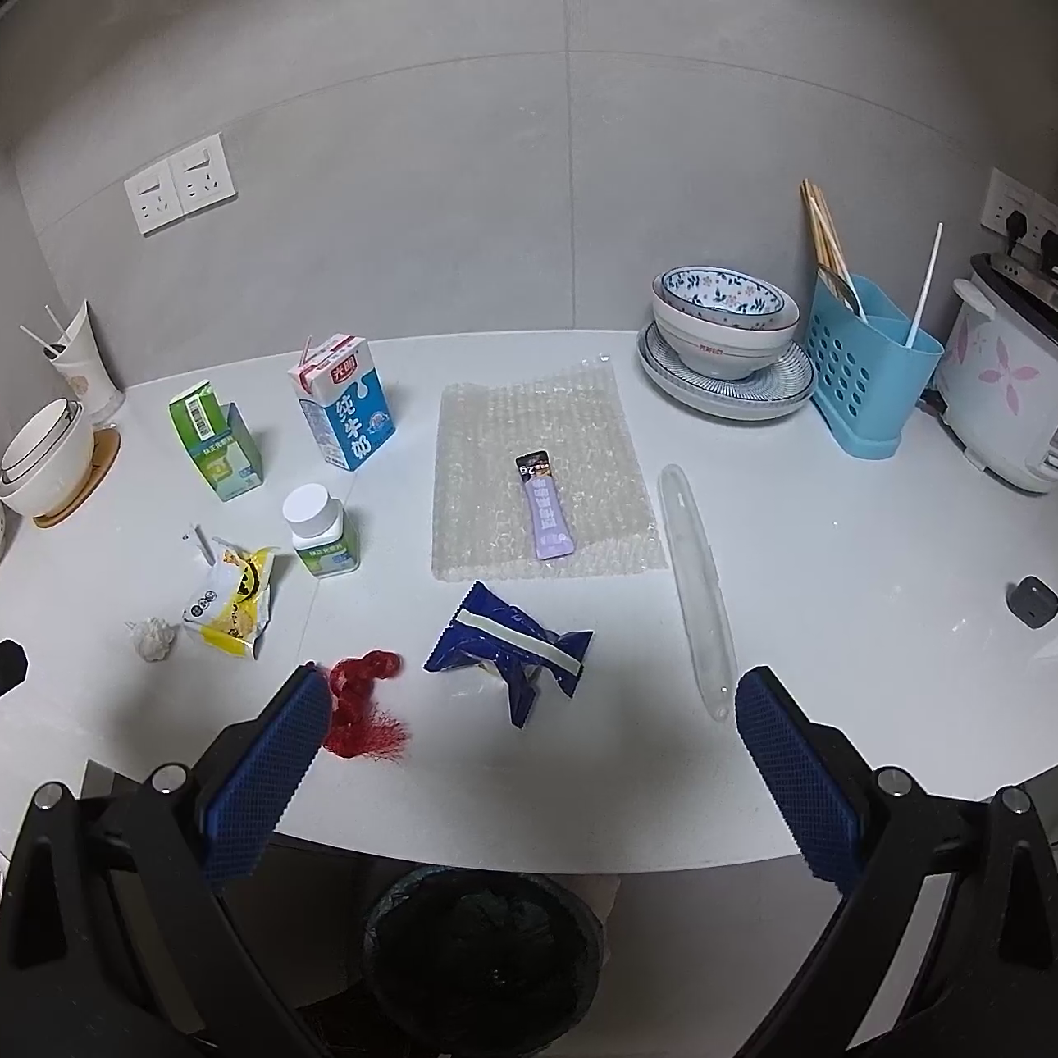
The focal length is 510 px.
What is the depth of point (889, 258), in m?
0.427
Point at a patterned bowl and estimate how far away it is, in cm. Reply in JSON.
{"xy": [723, 319], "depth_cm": 40.6}
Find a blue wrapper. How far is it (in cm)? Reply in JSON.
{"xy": [514, 653], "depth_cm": 29.9}
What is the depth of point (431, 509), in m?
0.408
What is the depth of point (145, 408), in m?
0.568
